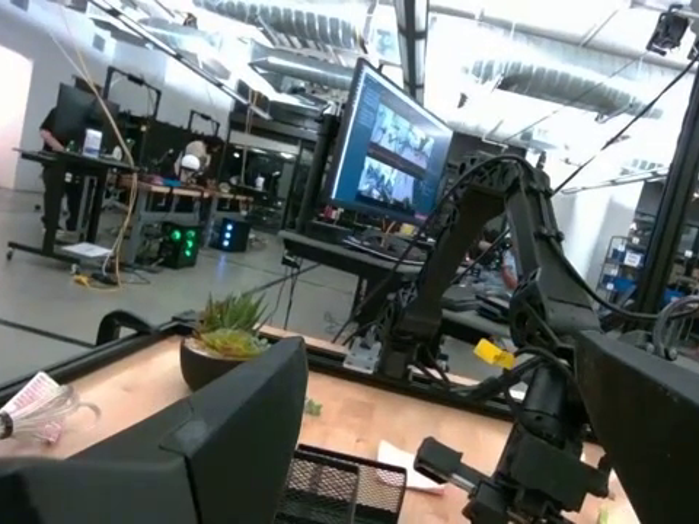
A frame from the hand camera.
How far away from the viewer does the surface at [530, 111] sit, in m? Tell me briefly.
4.73 m or so.
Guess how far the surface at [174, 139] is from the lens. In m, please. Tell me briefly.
It's roughly 4.79 m from the lens.
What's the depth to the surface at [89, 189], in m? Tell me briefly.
It's roughly 4.06 m from the lens.
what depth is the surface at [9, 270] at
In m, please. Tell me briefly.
3.73 m or so.
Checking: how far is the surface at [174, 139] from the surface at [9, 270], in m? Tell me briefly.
Best guess: 1.84 m.
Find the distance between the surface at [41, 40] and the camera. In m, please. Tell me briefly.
About 5.05 m.
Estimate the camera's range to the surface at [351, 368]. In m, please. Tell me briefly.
Roughly 0.76 m from the viewpoint.
